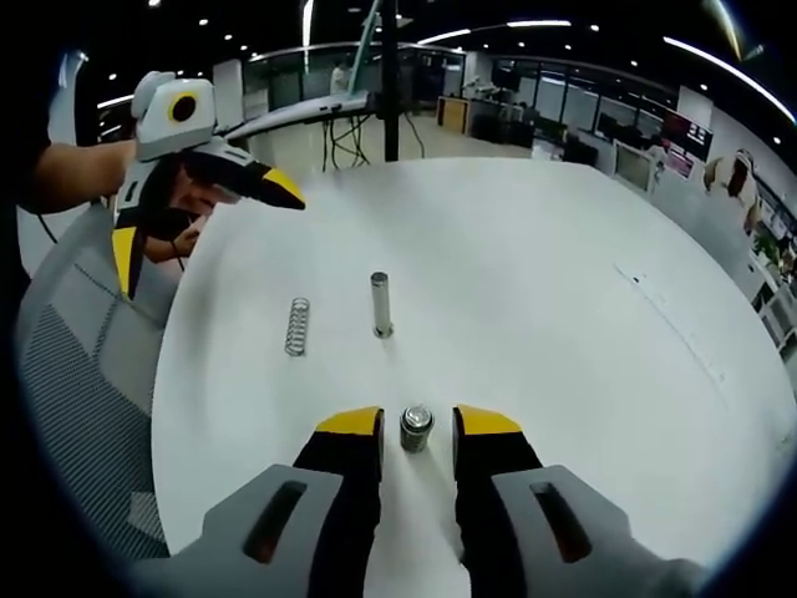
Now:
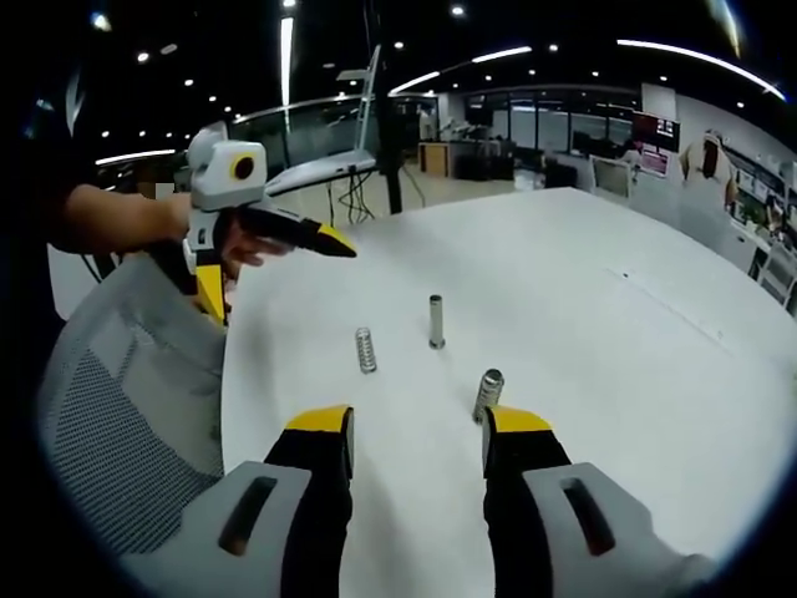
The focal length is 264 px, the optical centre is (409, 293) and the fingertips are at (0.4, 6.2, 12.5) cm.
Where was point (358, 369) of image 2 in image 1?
[284, 350]
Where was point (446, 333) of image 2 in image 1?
[394, 318]
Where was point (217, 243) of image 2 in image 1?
[150, 197]
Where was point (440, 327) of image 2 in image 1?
[386, 311]
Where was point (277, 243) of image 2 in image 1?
[224, 190]
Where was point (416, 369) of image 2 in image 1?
[354, 358]
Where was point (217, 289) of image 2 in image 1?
[126, 256]
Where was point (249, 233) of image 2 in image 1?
[197, 180]
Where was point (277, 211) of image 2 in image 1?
[223, 154]
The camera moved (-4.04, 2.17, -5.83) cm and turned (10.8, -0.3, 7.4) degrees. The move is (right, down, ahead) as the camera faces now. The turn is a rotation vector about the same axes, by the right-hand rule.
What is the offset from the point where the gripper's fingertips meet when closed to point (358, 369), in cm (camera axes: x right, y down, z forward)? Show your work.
Same point in image 1: (284, 350)
Lens distortion: too large to triangulate
Estimated depth ≈ 24.3 cm
Right of the camera ≈ -4.8 cm
Down from the camera ≈ 7.3 cm
Offset = (right, down, depth) − fingertips = (-4.8, 7.3, 24.3) − (0.4, 6.2, 12.5) = (-5.2, 1.1, 11.8) cm
Between the fingers? no
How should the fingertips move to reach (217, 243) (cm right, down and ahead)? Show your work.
Same point in image 1: (150, 197)
Lens distortion: too large to triangulate
Estimated depth ≈ 18.9 cm
Right of the camera ≈ -17.3 cm
Down from the camera ≈ -4.5 cm
Offset = (right, down, depth) − fingertips = (-17.3, -4.5, 18.9) − (0.4, 6.2, 12.5) = (-17.7, -10.7, 6.4) cm
Between the fingers? no
